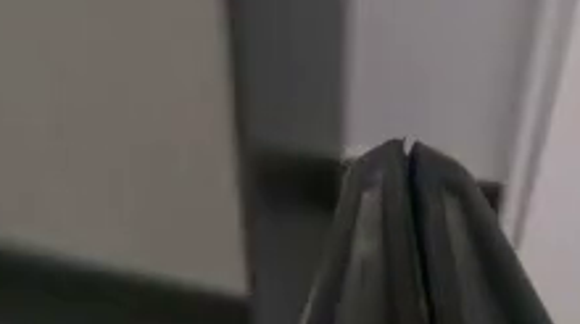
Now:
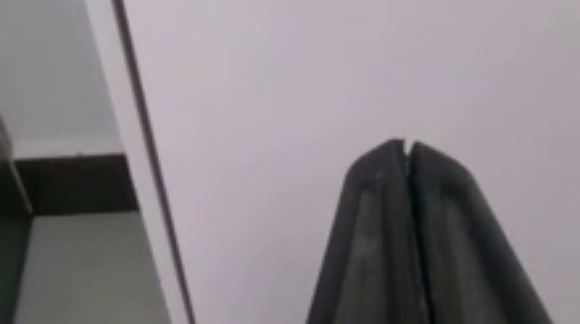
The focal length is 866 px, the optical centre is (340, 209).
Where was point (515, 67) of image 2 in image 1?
out of view
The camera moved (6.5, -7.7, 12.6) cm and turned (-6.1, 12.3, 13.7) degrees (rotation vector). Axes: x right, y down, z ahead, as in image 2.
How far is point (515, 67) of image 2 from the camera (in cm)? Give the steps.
Same point in image 1: out of view, so can't triangulate
Depth by eye ≈ 32.5 cm
